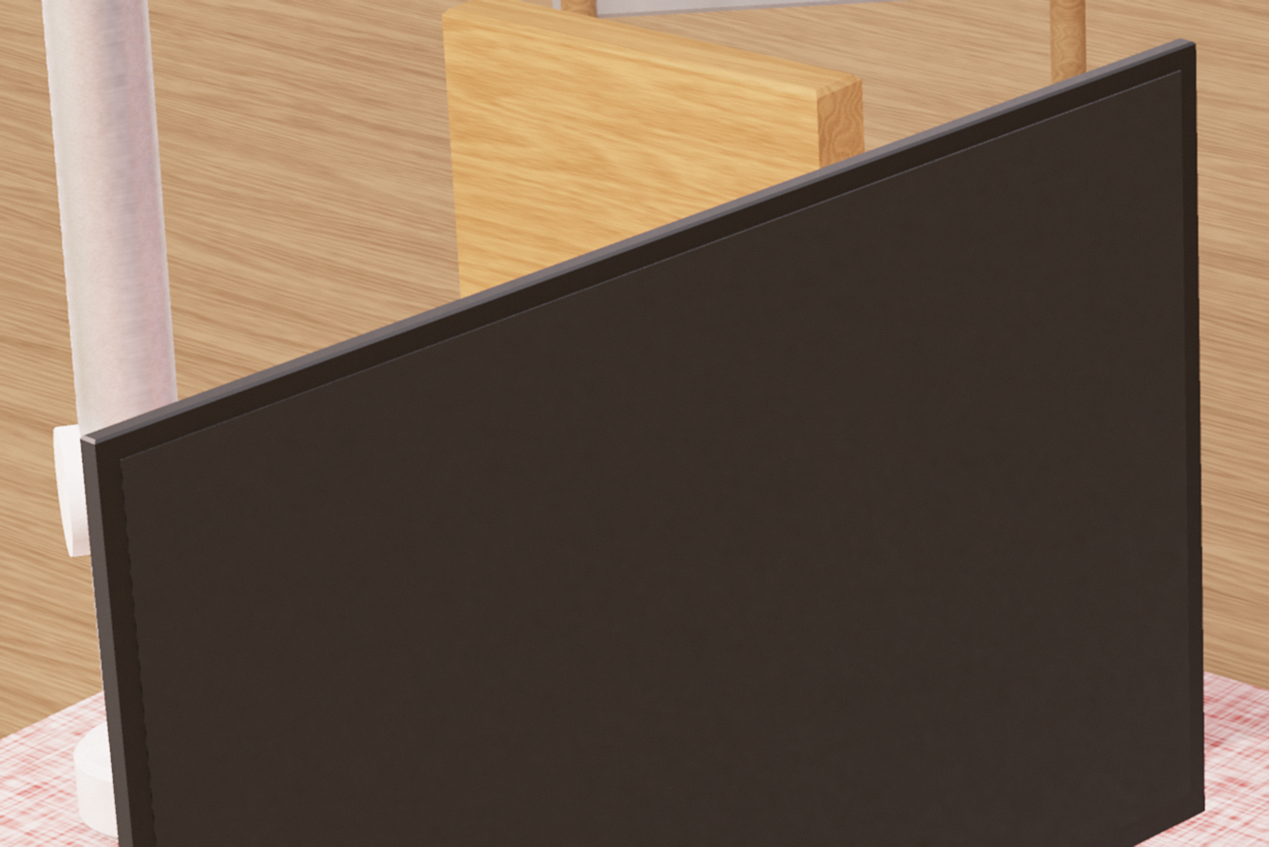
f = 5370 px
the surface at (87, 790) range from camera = 8 feet
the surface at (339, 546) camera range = 6 feet
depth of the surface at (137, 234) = 7 feet
